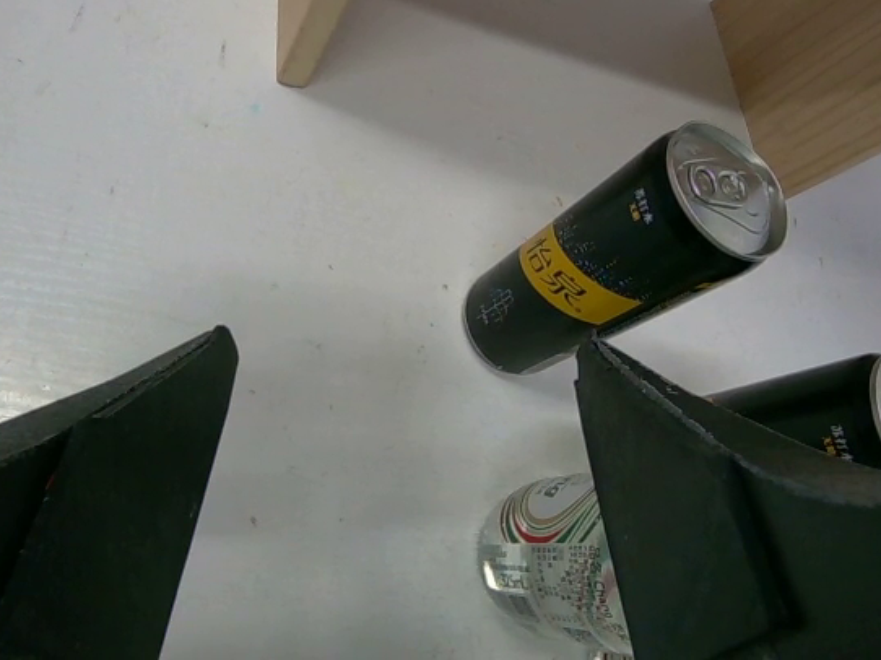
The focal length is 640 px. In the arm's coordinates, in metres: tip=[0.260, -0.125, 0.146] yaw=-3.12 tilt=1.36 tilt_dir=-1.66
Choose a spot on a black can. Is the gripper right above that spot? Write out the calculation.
Black can: pixel (688, 217)
Spot straight below the gripper: (257, 444)
Error right in the picture ≈ 0.093 m
Error up in the picture ≈ 0.058 m
Picture right, in the arm's axes = (cos(yaw), sin(yaw)) = (cos(-3.12), sin(-3.12)) = (-1.000, -0.022)
Picture up, in the arm's axes = (-sin(yaw), cos(yaw)) = (0.022, -1.000)
Move = error right × picture right + error up × picture up = 0.093 × (-1.000, -0.022) + 0.058 × (0.022, -1.000) = (-0.092, -0.060) m
Target = tip + move = (0.260, -0.125) + (-0.092, -0.060) = (0.168, -0.185) m
Distance to move = √((-0.092)² + (-0.060)²) = 0.110 m
Lined up (within 0.02 m)? 0.110 ≥ 0.02, so no
